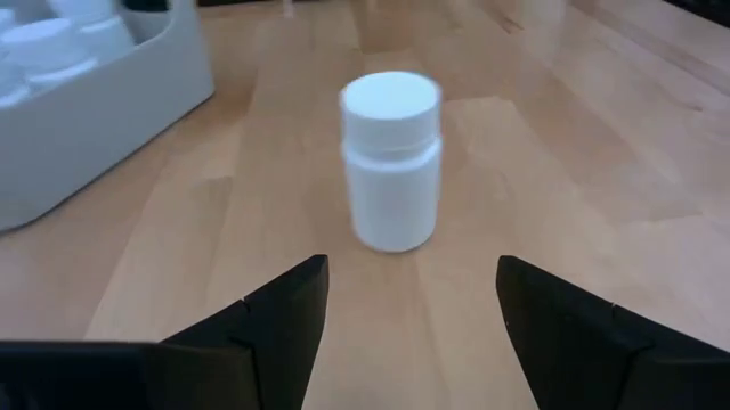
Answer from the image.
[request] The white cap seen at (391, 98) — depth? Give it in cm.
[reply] 13 cm.
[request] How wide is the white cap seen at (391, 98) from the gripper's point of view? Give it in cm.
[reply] 3 cm.
